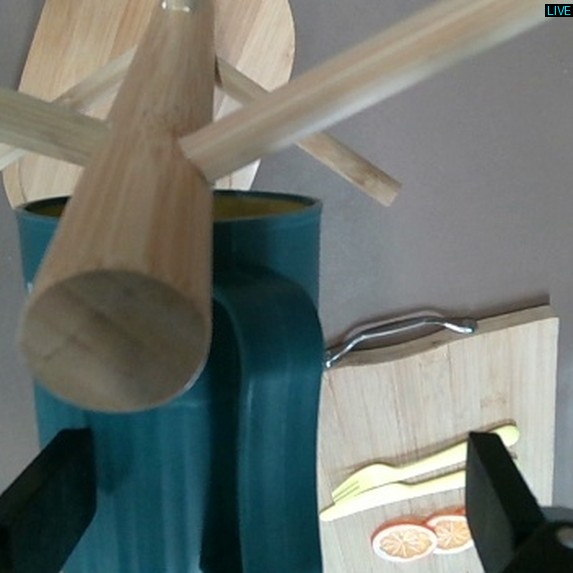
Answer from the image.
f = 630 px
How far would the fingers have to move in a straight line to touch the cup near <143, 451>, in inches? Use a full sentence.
The gap from the gripper tips to the cup near <143, 451> is around 1.7 in.

